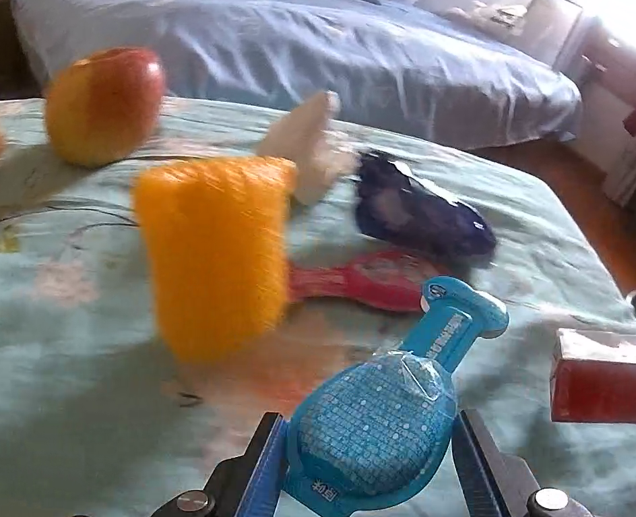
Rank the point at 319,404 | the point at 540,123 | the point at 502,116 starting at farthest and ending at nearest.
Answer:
the point at 540,123 → the point at 502,116 → the point at 319,404

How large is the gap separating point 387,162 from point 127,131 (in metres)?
0.17

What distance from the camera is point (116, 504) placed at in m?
0.12

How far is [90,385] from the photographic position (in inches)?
5.92

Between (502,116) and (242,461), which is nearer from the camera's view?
(242,461)

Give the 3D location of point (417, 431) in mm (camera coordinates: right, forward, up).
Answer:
(27, 104, -47)

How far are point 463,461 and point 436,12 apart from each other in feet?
7.41

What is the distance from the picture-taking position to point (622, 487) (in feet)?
0.49

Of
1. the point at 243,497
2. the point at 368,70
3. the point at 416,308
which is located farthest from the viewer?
the point at 368,70

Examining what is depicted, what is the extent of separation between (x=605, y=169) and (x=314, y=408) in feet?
8.76

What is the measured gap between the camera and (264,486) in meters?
0.09

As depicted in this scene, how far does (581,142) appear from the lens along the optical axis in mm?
2125

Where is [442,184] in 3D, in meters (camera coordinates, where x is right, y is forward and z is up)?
(0.102, 0.335, 0.064)

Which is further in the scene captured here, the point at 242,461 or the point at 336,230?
the point at 336,230

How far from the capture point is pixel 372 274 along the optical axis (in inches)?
8.51

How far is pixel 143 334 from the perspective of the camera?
0.17 m

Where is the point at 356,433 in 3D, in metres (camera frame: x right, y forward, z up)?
(0.010, 0.104, -0.047)

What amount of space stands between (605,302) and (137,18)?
58.4 centimetres

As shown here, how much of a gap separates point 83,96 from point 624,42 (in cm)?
269.3

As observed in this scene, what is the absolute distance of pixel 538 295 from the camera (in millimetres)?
257

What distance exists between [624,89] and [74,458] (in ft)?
8.96

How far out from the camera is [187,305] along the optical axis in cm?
14.3

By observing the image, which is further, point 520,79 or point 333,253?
point 520,79
